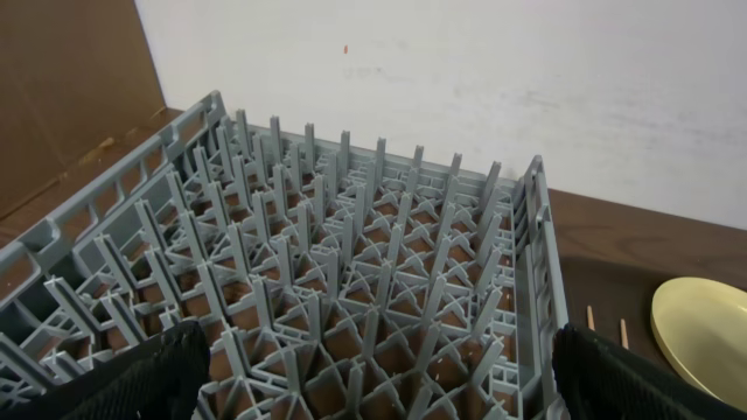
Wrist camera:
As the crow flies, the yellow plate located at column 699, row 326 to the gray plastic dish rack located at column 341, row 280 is 16.7 in.
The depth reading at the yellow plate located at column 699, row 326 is 17.4 in.
